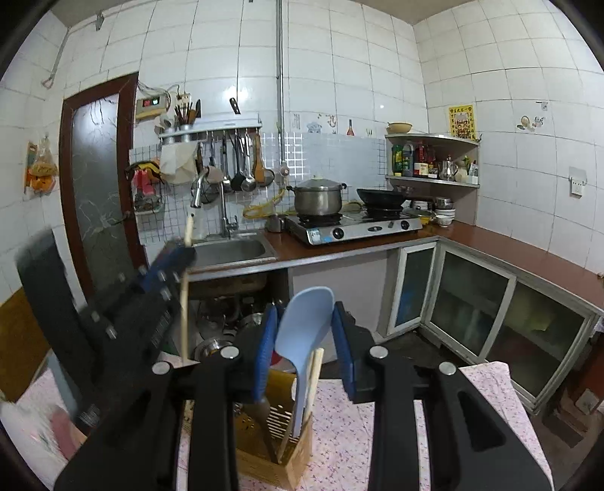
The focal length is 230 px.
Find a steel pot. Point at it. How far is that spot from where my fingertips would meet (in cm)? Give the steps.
Where the fingertips would meet: pixel (304, 312), depth ~ 12.9 cm
Steel pot: pixel (317, 196), depth ~ 108.6 cm
Ahead = object depth - fingertip depth = 108.6 - 12.9 = 95.7 cm
Right of the fingertips ~ 7.1 cm
Down from the fingertips ~ -27.9 cm
Total distance = sqrt(ahead**2 + right**2 + down**2) = sqrt(95.7**2 + 7.1**2 + (-27.9)**2) = 99.9 cm
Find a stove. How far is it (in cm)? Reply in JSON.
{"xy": [363, 224], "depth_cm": 108.2}
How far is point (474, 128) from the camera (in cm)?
121.5
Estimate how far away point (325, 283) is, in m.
1.072
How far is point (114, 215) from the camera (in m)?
1.099
